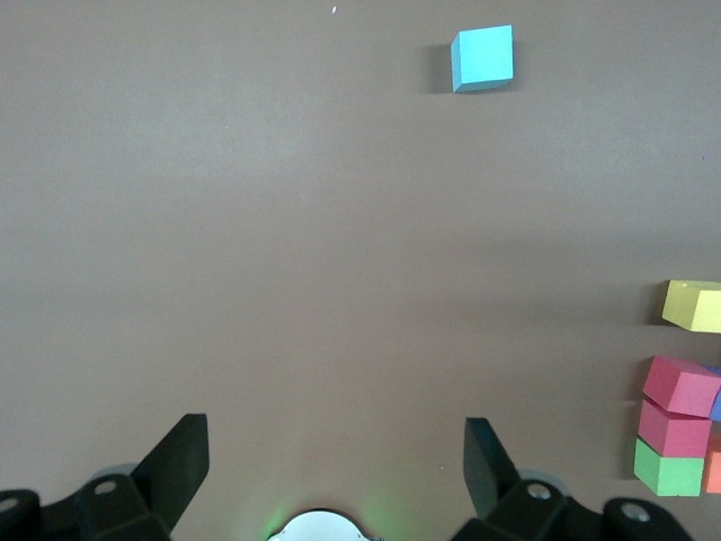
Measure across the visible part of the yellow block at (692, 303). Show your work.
Actual size ≈ 6.7 cm
Endpoints: (691, 330), (693, 282)
Apparent size = sqrt((693 - 691)^2 + (330 - 282)^2) = 48 px
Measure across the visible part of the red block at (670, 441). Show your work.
Actual size ≈ 6.6 cm
Endpoints: (665, 457), (679, 414)
Apparent size = sqrt((679 - 665)^2 + (457 - 414)^2) = 45 px
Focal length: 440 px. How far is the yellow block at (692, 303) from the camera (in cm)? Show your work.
Depth = focal length * actual size / apparent size = 440 * 6.7 / 48 = 61.4 cm
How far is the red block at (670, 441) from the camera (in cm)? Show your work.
Depth = focal length * actual size / apparent size = 440 * 6.6 / 45 = 64.5 cm
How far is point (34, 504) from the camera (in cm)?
10.0
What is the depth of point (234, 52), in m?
0.577
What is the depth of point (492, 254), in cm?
62.4
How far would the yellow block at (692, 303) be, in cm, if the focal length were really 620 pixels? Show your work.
Depth = focal length * actual size / apparent size = 620 * 6.7 / 48 = 86.5 cm
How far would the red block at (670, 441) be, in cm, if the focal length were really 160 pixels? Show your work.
Depth = focal length * actual size / apparent size = 160 * 6.6 / 45 = 23.5 cm
